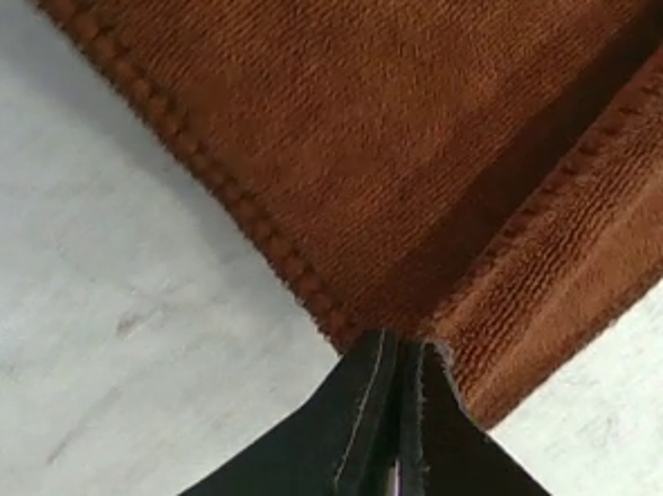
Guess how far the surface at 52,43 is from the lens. roughly 134 millimeters
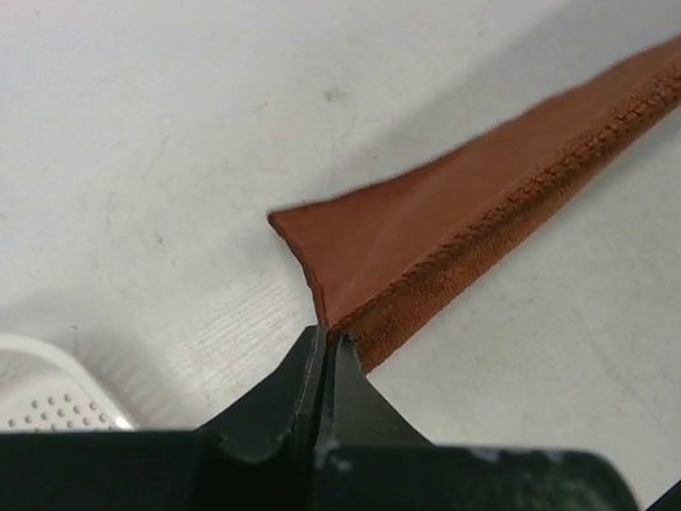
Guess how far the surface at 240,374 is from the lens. roughly 406 millimeters
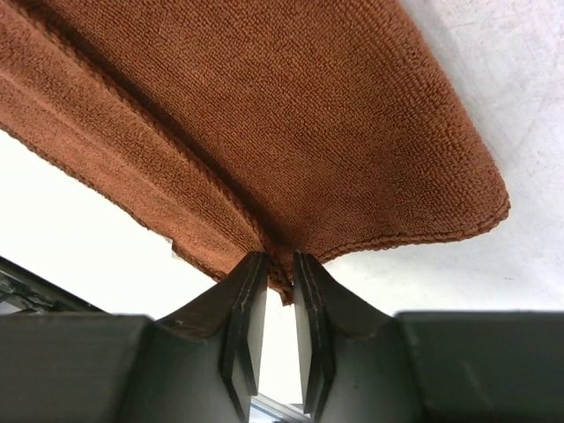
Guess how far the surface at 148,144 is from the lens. roughly 132 millimeters
